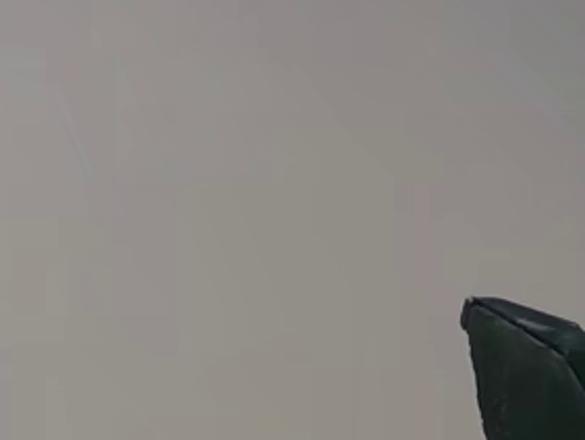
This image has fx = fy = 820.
- farthest of the surface at 44,349 and the surface at 581,378: The surface at 44,349
- z offset the surface at 86,181 from the surface at 57,436: 8.7 centimeters
- the surface at 536,304 z distance from camera: 31.1 centimeters
- the surface at 579,254 or the surface at 17,438 farther away: The surface at 579,254
- line length the surface at 536,304 to the surface at 57,436: 18.3 centimeters
